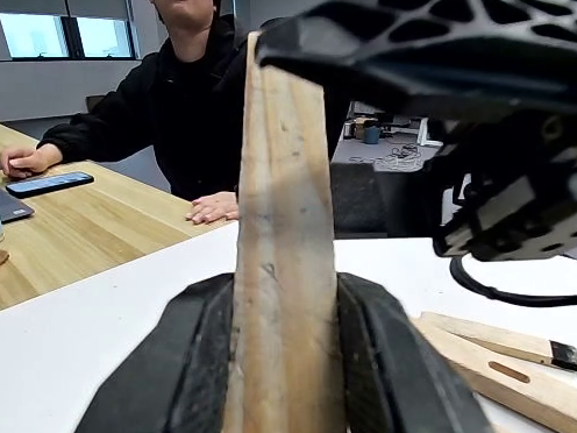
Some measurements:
The spot at (45,217) further away than the spot at (296,307)?
=> Yes
